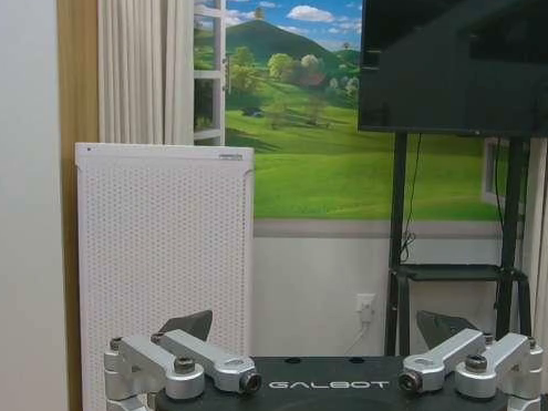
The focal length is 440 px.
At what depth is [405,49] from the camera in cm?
164.1

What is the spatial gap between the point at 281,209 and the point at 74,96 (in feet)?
3.013

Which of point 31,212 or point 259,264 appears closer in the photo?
point 31,212

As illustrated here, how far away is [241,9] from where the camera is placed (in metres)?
1.884

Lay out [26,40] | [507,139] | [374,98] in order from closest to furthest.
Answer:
[26,40]
[374,98]
[507,139]

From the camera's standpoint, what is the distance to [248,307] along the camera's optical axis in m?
1.454

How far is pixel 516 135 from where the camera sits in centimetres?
170.0

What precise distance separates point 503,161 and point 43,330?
196.9 cm

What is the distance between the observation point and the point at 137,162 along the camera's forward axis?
4.585 feet

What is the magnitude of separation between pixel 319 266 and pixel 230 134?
0.706m

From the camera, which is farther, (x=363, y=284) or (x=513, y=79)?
(x=363, y=284)

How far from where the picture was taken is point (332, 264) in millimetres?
1975

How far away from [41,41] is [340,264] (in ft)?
4.625

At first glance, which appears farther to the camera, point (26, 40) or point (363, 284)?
point (363, 284)

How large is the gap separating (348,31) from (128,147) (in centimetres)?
108.6

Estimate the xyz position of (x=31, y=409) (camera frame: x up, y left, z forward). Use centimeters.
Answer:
(-69.2, 82.1, 148.6)

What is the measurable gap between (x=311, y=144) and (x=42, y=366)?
4.335 ft

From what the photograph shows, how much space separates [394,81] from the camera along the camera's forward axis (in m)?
1.652

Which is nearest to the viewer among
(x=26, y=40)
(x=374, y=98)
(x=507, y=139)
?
(x=26, y=40)

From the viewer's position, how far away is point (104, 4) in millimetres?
1723

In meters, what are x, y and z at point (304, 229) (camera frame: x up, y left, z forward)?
(-0.111, -0.141, 1.960)

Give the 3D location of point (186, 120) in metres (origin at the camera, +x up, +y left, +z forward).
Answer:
(0.344, 0.352, 1.798)

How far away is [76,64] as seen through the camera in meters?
1.550
